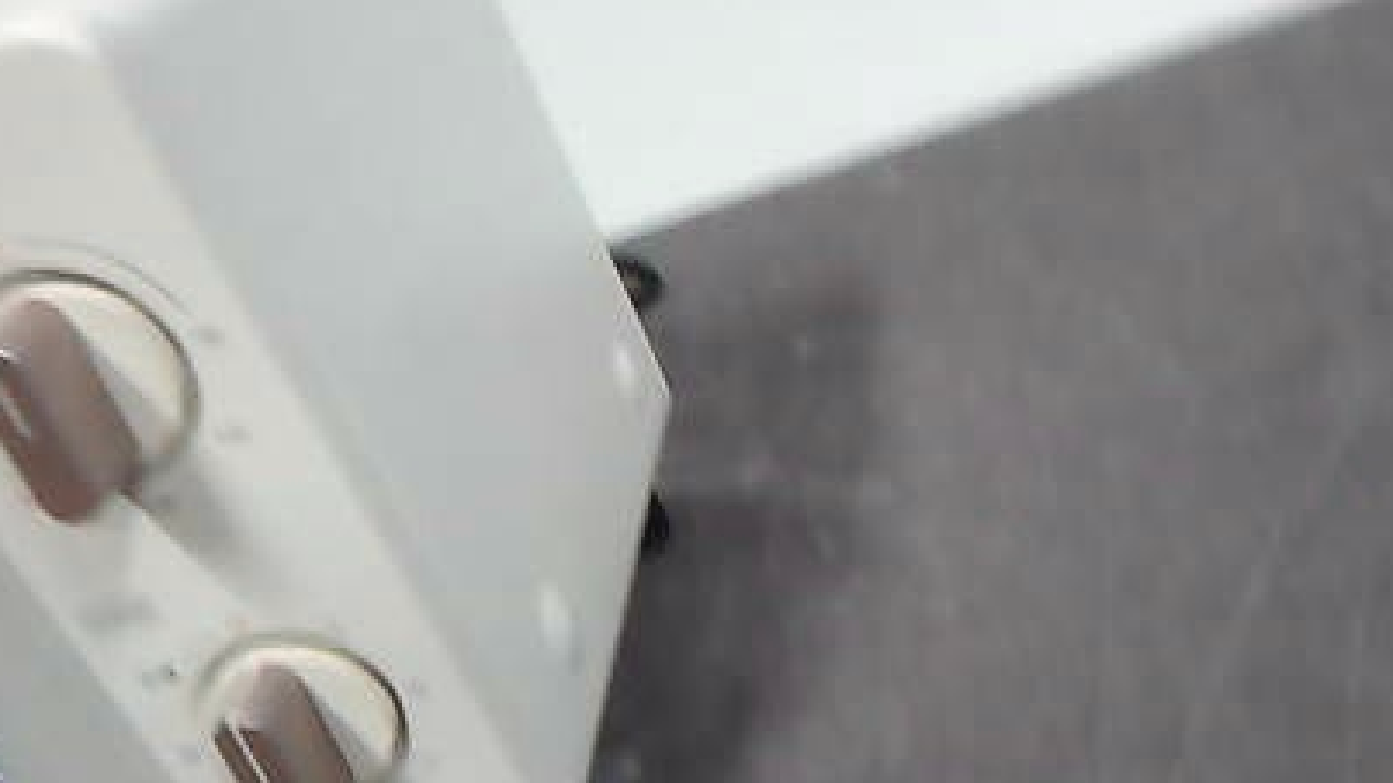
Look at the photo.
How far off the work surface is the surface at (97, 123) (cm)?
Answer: Around 18.6 cm
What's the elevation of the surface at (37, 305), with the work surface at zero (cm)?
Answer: Around 16.5 cm
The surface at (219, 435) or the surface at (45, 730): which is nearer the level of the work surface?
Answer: The surface at (45, 730)
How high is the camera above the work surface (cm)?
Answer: Around 21.5 cm
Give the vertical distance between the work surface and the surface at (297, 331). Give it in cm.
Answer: Around 14.5 cm
